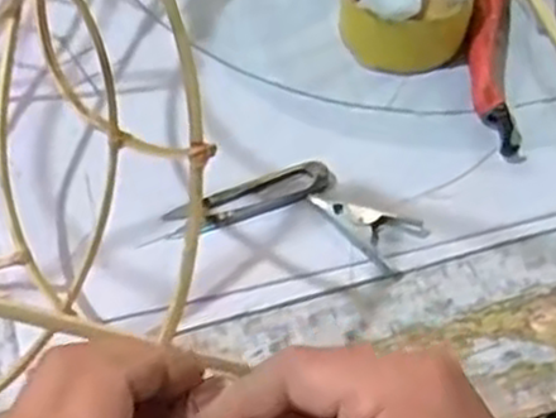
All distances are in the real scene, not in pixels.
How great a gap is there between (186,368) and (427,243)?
0.202m

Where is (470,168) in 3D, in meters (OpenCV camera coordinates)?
(0.110, -0.023, 0.521)

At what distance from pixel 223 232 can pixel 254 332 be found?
0.193ft

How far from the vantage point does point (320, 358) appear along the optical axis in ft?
1.004

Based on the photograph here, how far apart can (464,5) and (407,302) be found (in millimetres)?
181

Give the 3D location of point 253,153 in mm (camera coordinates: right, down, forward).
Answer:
(-14, -32, 530)

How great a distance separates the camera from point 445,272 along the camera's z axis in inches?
19.46

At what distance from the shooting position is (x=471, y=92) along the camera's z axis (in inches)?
21.08

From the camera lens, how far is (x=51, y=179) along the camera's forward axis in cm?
52.2

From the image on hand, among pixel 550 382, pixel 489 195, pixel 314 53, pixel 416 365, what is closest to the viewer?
pixel 416 365

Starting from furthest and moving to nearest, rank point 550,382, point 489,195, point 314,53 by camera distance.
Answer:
1. point 314,53
2. point 489,195
3. point 550,382

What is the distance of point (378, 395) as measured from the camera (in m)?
0.294

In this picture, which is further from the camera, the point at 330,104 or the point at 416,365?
the point at 330,104

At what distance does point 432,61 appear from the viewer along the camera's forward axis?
0.543 meters

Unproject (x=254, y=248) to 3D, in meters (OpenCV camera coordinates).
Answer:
(-0.012, 0.021, 0.494)

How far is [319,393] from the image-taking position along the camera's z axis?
0.303 metres

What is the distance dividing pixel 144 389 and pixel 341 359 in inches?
2.65

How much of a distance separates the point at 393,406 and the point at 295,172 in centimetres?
24.5

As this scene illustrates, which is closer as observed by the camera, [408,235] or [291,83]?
[408,235]

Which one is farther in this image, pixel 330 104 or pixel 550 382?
pixel 330 104

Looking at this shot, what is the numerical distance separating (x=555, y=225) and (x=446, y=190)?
0.205ft

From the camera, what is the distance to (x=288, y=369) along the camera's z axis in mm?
309

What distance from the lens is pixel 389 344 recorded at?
0.477 meters
